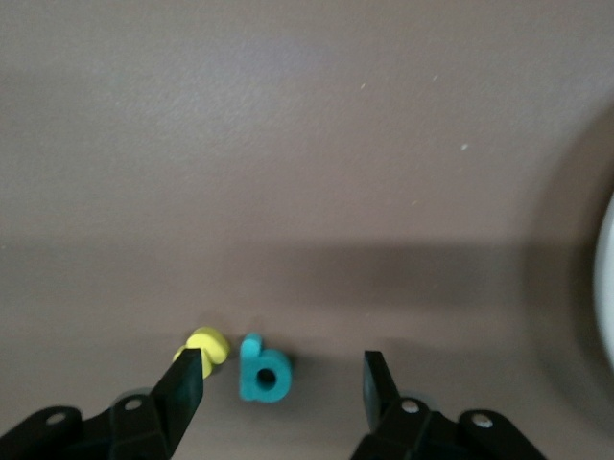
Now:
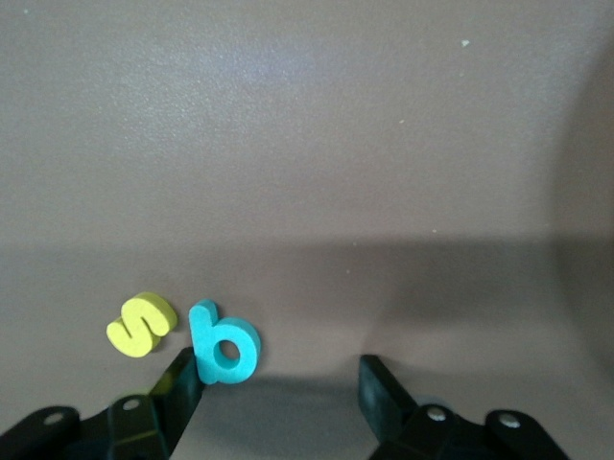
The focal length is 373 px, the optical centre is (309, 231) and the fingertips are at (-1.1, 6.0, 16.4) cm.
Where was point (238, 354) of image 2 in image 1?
[274, 378]
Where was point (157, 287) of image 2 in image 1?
[215, 324]
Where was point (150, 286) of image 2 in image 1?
[208, 323]
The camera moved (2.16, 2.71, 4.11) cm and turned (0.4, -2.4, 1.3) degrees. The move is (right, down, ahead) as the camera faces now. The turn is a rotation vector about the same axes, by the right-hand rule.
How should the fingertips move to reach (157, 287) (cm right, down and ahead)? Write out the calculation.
Same point in image 1: (215, 324)
Lens distortion: small
Without the rotation = (215, 324) rotated by (-0.4, 2.4, -1.3) degrees = (233, 328)
Disparity in x = 233 - 157 = 76 px
Pixels from centre = 233 - 309 = -76 px
Depth = (focal length × move right - pixels from centre × move ahead) / disparity = (373 × 2.16 - (-76) × 4.11) / 76 = (805.68 - (-312.36)) / 76 = 1118.04 / 76 = 14.7 cm
Right of the camera = (x - centre x) × depth / focal length = (157 - 309) × 14.7 / 373 = -6.0 cm
Down from the camera = (y - centre y) × depth / focal length = (287 - 231) × 14.7 / 373 = 2.2 cm
From the fingertips = (right, down, depth) - fingertips = (-6.0, 2.2, 14.7) - (-1.1, 6.0, 16.4) = (-4.9, -3.8, -1.7) cm
Between the fingers? no
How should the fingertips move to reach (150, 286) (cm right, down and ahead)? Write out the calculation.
Same point in image 1: (208, 323)
Lens distortion: small
Without the rotation = (208, 323) rotated by (-0.4, 2.4, -1.3) degrees = (227, 327)
Disparity in x = 227 - 150 = 77 px
Pixels from centre = 227 - 309 = -82 px
Depth = (focal length × move right - pixels from centre × move ahead) / disparity = (373 × 2.16 - (-82) × 4.11) / 77 = (805.68 - (-337.02)) / 77 = 1142.7 / 77 = 14.8 cm
Right of the camera = (x - centre x) × depth / focal length = (150 - 309) × 14.8 / 373 = -6.3 cm
Down from the camera = (y - centre y) × depth / focal length = (286 - 231) × 14.8 / 373 = 2.2 cm
From the fingertips = (right, down, depth) - fingertips = (-6.3, 2.2, 14.8) - (-1.1, 6.0, 16.4) = (-5.2, -3.8, -1.6) cm
Between the fingers? no
